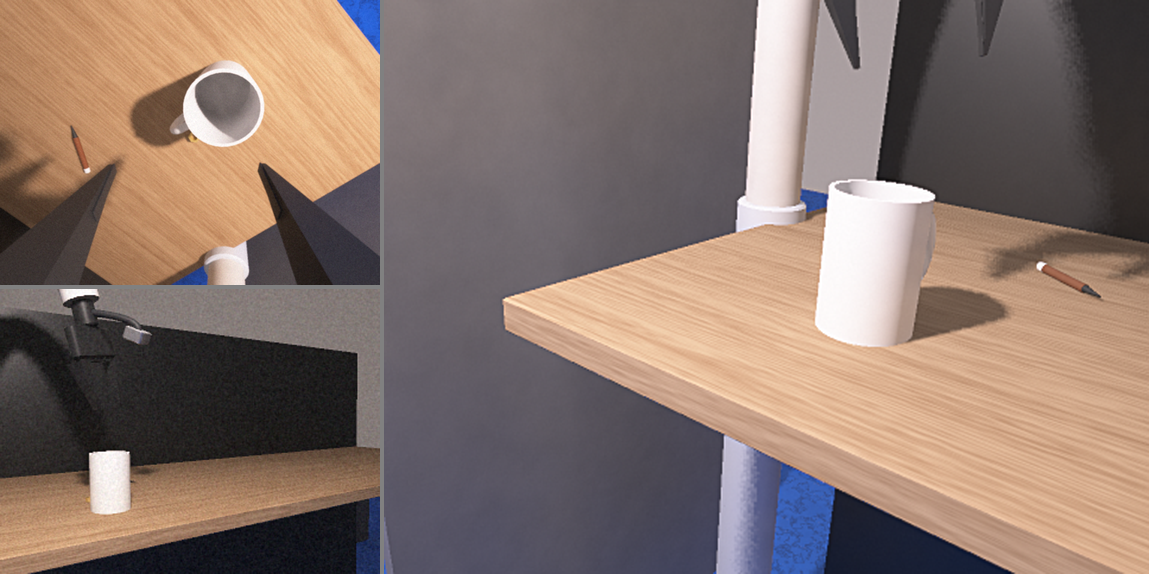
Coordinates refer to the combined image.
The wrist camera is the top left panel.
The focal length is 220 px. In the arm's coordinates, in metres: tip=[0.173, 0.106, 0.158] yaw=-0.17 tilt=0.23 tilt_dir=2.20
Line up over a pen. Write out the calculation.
Pen: at (80, 151)
Spot straight below the gripper: (209, 97)
Offset right in the image ≈ -0.225 m
Offset up in the image ≈ -0.104 m
Image right, in the arm's axes = (cos(yaw), sin(yaw)) = (cos(-0.17), sin(-0.17)) = (0.986, -0.169)
Image up, in the arm's axes = (-sin(yaw), cos(yaw)) = (0.169, 0.986)
Move = offset right × image right + offset up × image up = -0.225 × (0.986, -0.169) + (-0.104) × (0.169, 0.986) = (-0.239, -0.065) m
New position = tip + move = (0.173, 0.106) + (-0.239, -0.065) = (-0.066, 0.041) m
Length of the move = √((-0.239)² + (-0.065)²) = 0.248 m
Lined up already (within 0.02 m)? 0.248 ≥ 0.02, so no
